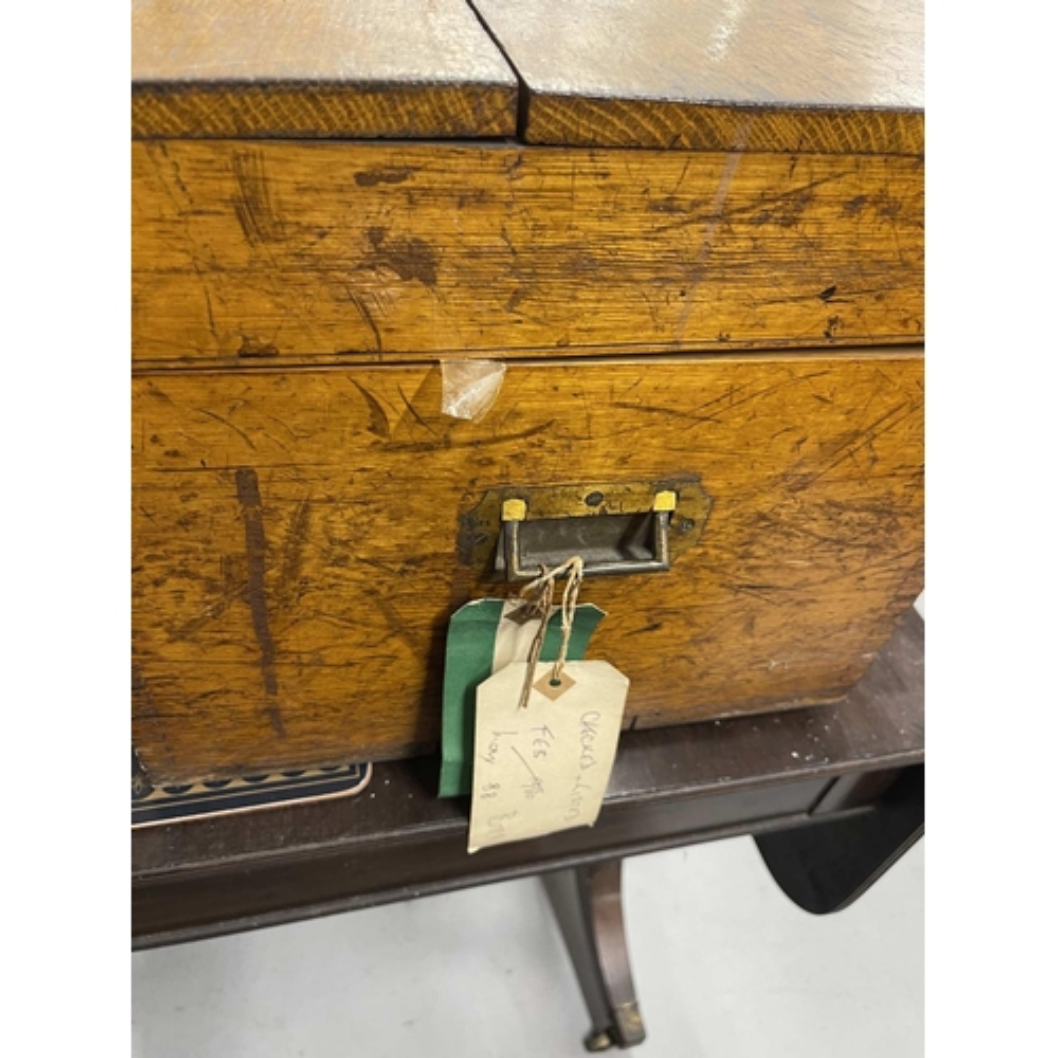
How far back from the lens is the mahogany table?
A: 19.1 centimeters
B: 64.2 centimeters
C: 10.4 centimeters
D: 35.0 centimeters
B
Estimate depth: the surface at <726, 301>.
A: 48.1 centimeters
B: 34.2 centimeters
A
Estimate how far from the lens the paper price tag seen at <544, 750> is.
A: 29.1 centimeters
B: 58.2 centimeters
B
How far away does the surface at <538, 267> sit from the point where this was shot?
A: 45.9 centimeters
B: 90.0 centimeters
A
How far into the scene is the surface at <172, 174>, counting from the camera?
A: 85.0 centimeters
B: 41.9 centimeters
B
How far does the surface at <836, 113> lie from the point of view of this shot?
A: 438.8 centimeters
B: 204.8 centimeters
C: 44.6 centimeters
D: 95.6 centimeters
C
